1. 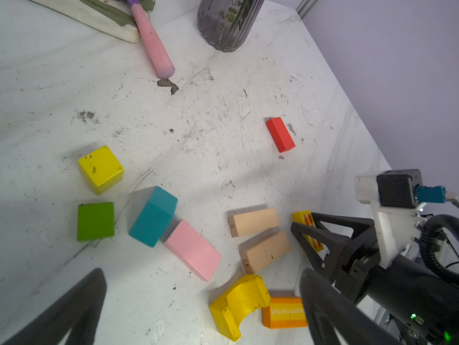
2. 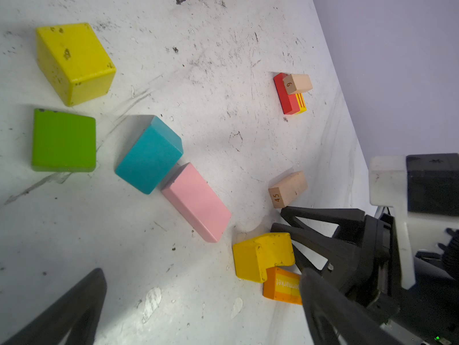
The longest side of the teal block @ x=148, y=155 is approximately 4.1cm.
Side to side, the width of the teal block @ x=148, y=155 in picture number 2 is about 2.9cm.
